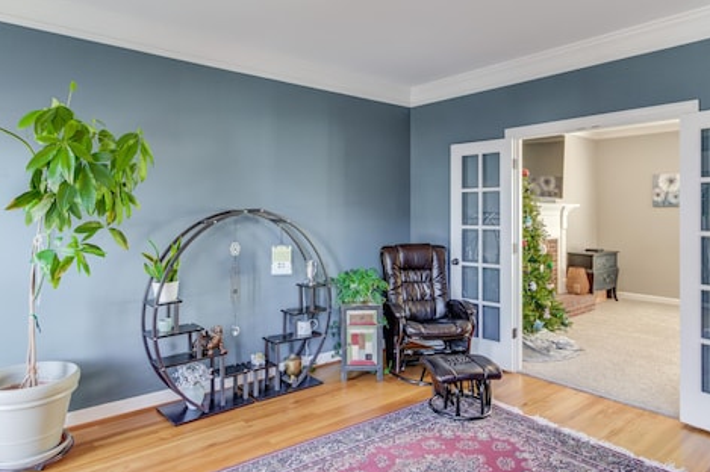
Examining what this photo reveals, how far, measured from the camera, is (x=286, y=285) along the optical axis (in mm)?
4184

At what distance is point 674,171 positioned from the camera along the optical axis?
729 centimetres

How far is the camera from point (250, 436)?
3.05m

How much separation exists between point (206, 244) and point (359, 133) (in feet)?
6.46

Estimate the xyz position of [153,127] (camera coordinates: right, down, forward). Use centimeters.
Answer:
(-150, -81, 336)

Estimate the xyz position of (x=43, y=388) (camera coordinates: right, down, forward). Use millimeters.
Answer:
(-1695, 822, 2509)

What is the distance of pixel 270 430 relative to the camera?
124 inches

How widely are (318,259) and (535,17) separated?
2.63m

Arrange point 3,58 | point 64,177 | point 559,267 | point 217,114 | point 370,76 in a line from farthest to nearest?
point 559,267 > point 370,76 > point 217,114 > point 3,58 > point 64,177

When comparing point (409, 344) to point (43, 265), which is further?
point (409, 344)

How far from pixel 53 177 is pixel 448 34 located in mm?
2860

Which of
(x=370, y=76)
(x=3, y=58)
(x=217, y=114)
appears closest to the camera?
(x=3, y=58)

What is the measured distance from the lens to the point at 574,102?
3.87m

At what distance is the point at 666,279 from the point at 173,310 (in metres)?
7.31

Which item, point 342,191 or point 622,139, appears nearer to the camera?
point 342,191

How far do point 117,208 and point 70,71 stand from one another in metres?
1.16

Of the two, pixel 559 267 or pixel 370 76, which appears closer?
pixel 370 76

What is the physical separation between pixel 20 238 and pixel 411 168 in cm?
370

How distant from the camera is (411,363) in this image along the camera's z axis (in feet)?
15.0

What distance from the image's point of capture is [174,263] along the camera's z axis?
3224mm

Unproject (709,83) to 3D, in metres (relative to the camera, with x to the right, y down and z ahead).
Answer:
(2.38, -1.03, 3.18)

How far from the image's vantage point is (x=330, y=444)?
9.67 ft

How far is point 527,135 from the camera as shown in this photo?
165 inches
